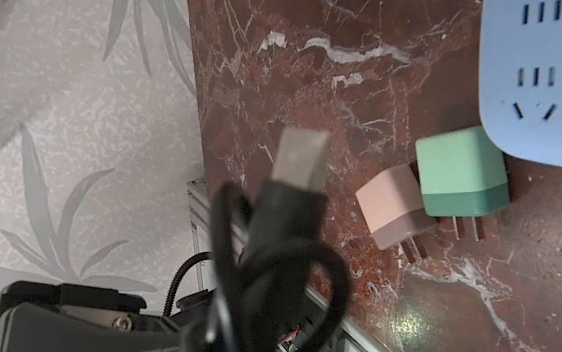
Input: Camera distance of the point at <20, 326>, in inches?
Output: 5.4
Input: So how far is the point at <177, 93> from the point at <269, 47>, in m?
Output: 0.305
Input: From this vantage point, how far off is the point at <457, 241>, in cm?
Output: 30.0
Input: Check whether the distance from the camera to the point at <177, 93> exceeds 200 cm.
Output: no
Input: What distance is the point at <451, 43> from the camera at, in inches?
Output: 10.9
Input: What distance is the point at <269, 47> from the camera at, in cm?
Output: 44.2
